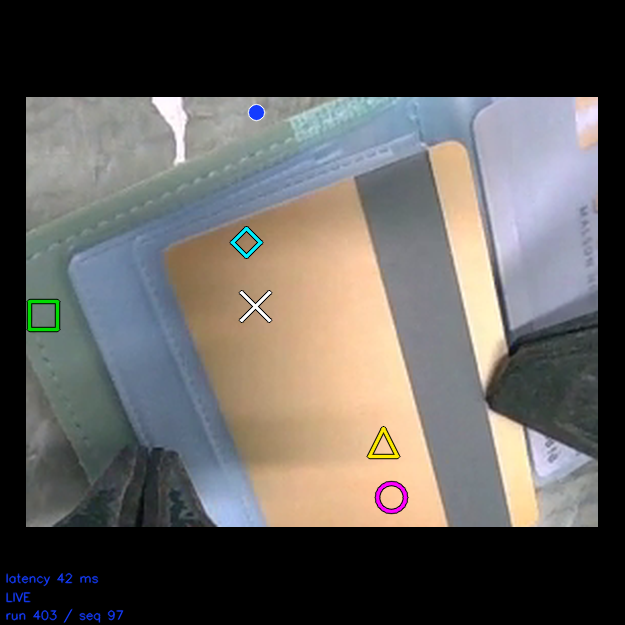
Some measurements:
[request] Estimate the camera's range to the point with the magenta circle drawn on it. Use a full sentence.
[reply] The image puts the point with the magenta circle drawn on it at a depth of 16.8 cm.
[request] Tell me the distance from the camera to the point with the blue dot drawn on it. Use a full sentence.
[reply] The distance between the lens and the point with the blue dot drawn on it is 14.3 cm.
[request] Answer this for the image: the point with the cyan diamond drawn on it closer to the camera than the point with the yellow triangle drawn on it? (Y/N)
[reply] Y
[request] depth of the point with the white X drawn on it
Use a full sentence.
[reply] The point with the white X drawn on it sits 14.5 cm from the camera.
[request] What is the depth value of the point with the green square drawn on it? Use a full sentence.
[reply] The distance between the camera and the point with the green square drawn on it comes out to 13.5 cm.
